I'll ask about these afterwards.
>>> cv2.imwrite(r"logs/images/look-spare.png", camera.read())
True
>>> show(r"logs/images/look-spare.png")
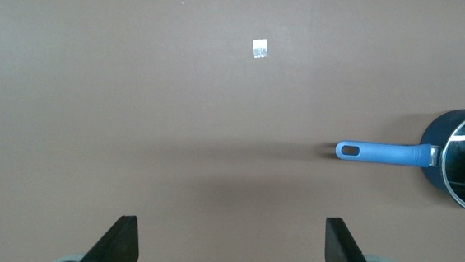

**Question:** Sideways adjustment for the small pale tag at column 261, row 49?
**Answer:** right: 0.025 m

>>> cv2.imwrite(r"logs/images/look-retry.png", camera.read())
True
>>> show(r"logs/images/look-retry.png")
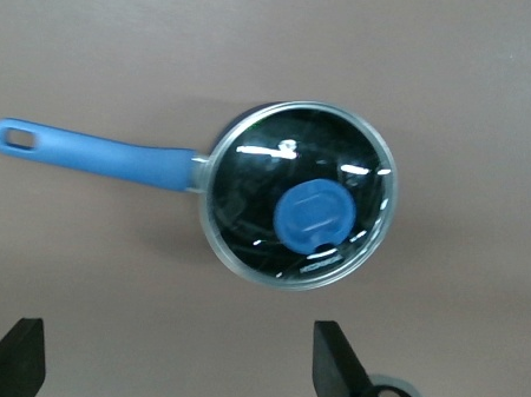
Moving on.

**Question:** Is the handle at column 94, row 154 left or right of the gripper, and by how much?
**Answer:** left: 0.084 m

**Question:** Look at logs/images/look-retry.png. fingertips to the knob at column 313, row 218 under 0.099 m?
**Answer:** no

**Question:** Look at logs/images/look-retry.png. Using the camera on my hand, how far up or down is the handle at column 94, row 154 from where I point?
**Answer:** up: 0.044 m

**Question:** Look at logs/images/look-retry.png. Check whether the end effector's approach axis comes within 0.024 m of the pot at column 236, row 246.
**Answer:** no

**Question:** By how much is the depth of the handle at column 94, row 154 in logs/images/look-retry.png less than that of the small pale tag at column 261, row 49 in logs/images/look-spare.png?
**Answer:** 0.191 m

